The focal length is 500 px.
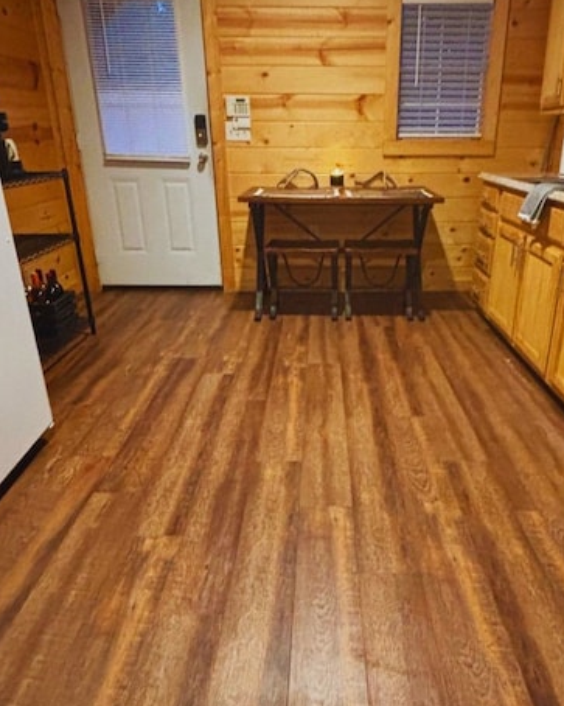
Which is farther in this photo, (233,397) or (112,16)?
(112,16)

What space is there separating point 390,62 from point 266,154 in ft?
3.43

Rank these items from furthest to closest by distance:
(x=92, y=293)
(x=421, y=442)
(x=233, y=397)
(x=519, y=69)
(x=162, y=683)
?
1. (x=92, y=293)
2. (x=519, y=69)
3. (x=233, y=397)
4. (x=421, y=442)
5. (x=162, y=683)

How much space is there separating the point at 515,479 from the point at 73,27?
3.72 metres

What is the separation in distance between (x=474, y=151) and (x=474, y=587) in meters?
2.88

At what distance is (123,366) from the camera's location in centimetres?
280

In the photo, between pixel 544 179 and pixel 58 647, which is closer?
pixel 58 647

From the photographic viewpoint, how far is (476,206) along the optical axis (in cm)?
339

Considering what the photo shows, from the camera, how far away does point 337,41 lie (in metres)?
3.08

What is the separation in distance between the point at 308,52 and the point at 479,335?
2184mm

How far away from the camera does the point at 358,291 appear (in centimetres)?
371

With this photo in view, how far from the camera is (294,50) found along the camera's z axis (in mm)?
3127

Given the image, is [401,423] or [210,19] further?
[210,19]

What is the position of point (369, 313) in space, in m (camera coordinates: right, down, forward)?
(0.63, -0.29, 3.38)

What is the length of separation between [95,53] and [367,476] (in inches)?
128

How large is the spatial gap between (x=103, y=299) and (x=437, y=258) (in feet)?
8.27

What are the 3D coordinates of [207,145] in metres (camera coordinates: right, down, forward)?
(-0.50, -1.48, 3.42)

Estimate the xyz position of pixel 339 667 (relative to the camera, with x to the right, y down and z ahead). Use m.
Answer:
(0.15, 0.74, 1.27)

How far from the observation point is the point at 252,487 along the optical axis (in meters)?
1.87

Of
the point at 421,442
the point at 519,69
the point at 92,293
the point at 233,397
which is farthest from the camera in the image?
the point at 92,293

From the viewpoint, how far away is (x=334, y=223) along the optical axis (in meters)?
3.50

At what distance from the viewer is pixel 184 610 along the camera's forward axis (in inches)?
57.2

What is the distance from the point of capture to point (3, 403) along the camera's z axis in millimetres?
1852
